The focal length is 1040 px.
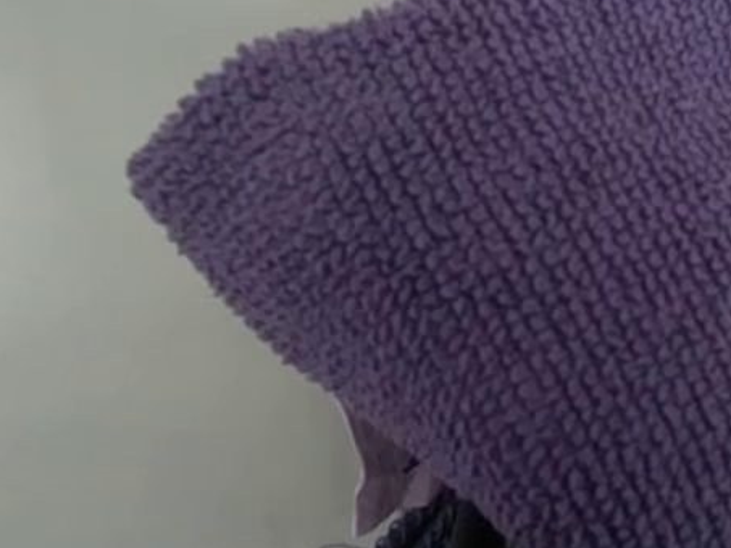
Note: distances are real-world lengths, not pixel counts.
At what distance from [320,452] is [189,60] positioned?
2.63 inches

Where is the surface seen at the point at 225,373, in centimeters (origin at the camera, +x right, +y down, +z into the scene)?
(-2.2, 1.7, 17.7)

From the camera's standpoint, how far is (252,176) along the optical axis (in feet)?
0.303

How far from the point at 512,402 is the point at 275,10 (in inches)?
4.43

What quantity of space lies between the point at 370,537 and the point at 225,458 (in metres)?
0.027

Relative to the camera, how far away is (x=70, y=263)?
0.597 ft

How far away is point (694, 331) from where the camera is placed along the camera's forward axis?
8.0 cm

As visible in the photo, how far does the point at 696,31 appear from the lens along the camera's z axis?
9.1cm

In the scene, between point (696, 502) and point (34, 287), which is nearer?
point (696, 502)

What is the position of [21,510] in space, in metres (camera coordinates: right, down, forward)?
(-0.056, 0.040, 0.182)

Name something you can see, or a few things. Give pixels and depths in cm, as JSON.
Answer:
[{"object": "dark purple terry cloth", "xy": [578, 213], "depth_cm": 8.4}]

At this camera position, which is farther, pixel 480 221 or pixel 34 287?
pixel 34 287

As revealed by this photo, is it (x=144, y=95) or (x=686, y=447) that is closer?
(x=686, y=447)

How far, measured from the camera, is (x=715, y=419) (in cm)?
7.8

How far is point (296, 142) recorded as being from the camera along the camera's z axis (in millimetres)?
90

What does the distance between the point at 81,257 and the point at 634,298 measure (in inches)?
4.75

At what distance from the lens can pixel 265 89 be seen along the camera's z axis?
3.69 inches

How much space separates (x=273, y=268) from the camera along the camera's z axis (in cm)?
9.0
